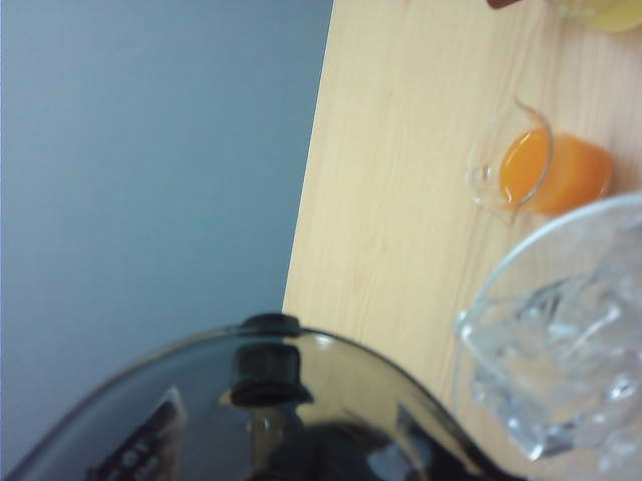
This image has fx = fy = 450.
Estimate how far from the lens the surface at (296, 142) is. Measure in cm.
Maybe 64.3 centimeters.
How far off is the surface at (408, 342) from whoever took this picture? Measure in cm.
The depth is 40.6 centimeters.
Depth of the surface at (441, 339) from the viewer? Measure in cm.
About 37.1 centimeters.
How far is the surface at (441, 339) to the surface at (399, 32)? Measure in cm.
32.3 centimeters or so.
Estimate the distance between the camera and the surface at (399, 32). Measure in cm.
I'd estimate 48.5 centimeters.
